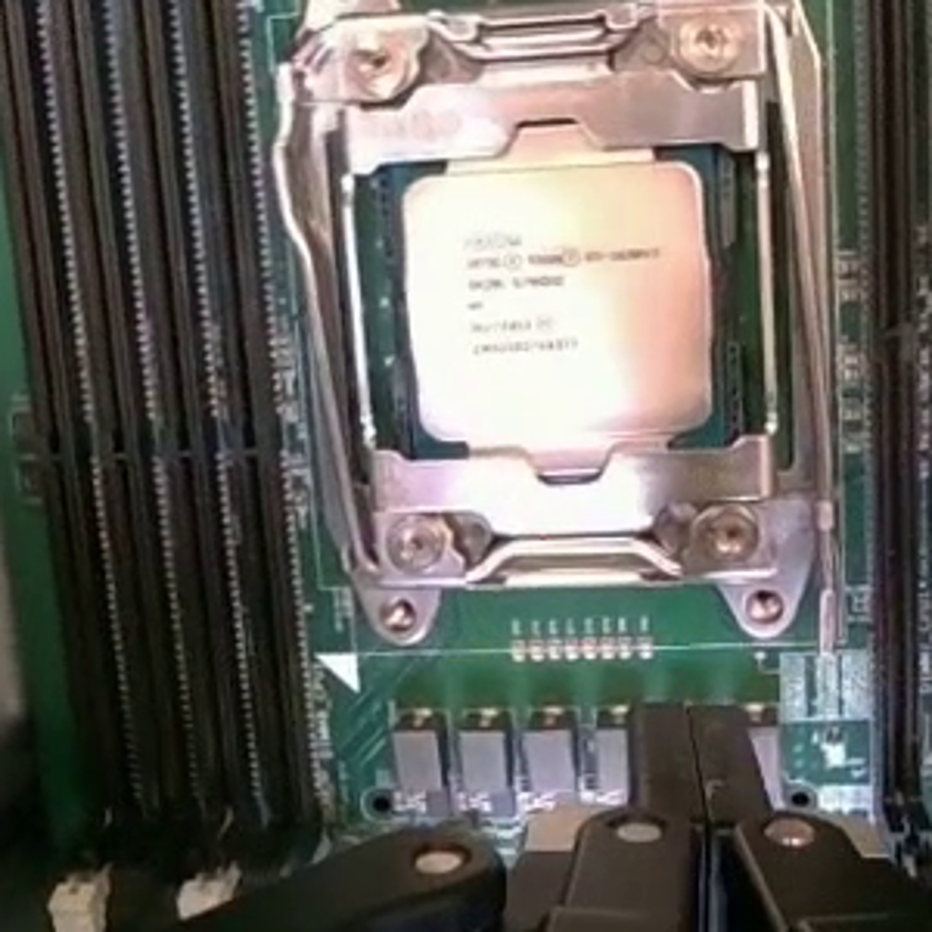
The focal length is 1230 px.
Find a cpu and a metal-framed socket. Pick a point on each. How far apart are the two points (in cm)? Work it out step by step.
Cpu: pixel (551, 309), depth ≈ 17.2 cm
Metal-framed socket: pixel (557, 532), depth ≈ 18.0 cm
Gap in the image plane ≈ 3.2 cm
Depth gap = 18.0 - 17.2 = 0.8 cm
Distance = sqrt(gap in the image plane^2 + depth gap^2) = sqrt(3.2^2 + 0.8^2) = 3.3 cm
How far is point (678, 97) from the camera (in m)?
0.166
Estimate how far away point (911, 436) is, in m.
0.175
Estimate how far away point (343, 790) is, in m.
0.196
